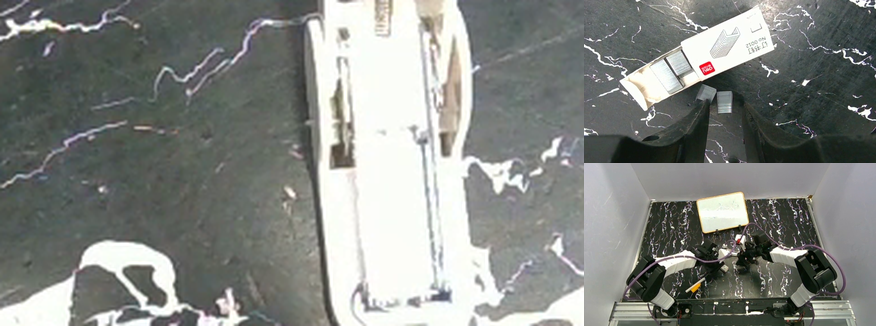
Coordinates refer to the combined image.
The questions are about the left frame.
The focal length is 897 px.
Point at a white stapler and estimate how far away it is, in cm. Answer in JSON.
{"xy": [401, 71], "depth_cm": 16.2}
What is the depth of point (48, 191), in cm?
18.9
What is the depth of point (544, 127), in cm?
17.7
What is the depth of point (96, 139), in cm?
18.9
